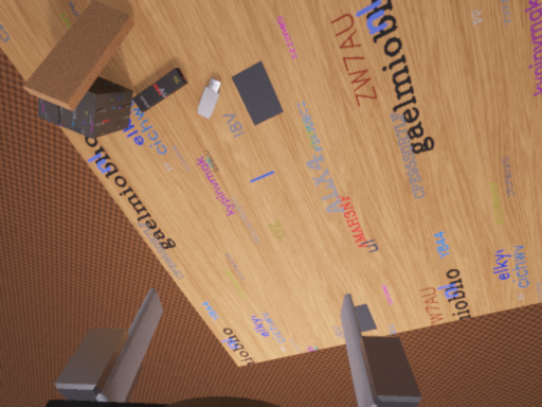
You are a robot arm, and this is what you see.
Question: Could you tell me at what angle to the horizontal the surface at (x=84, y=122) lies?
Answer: around 0 degrees

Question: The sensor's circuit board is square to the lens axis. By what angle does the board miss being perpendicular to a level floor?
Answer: around 64 degrees

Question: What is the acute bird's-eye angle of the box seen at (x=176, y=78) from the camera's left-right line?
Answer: around 29 degrees

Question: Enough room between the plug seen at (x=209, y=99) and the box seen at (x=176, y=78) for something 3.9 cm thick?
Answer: no

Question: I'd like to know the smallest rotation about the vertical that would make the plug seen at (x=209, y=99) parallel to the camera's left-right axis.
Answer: around 63 degrees

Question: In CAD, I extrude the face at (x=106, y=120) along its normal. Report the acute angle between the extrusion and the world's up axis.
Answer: around 90 degrees

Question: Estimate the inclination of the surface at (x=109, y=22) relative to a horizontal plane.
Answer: around 44 degrees

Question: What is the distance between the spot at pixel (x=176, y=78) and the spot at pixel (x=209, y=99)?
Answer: around 4.3 cm

